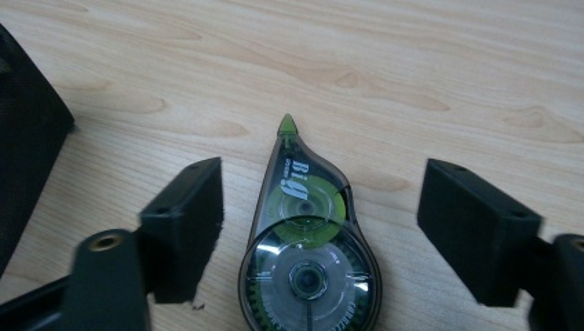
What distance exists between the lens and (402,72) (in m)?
0.182

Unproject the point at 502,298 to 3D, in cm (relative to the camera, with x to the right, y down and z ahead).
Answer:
(4.9, 3.1, 6.9)

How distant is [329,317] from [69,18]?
264 millimetres

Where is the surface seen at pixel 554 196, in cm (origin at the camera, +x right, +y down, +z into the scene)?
(11.9, 1.4, 13.5)

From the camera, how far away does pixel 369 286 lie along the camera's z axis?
3.98 inches

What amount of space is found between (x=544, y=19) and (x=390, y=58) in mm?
126

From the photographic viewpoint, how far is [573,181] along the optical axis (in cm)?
13.9

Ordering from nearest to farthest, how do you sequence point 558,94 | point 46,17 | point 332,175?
point 332,175 < point 558,94 < point 46,17

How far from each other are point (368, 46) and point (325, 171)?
0.370 feet

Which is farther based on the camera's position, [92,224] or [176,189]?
[92,224]

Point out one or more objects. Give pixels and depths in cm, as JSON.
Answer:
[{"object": "tape roller", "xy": [307, 255], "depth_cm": 10.5}]

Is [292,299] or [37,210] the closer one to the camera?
[292,299]

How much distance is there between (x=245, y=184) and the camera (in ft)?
0.456

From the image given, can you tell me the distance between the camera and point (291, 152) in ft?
0.437

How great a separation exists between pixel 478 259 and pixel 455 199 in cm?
1.6

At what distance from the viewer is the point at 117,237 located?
6.4 centimetres

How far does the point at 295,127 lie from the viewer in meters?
0.143

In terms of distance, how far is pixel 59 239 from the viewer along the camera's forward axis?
125 millimetres
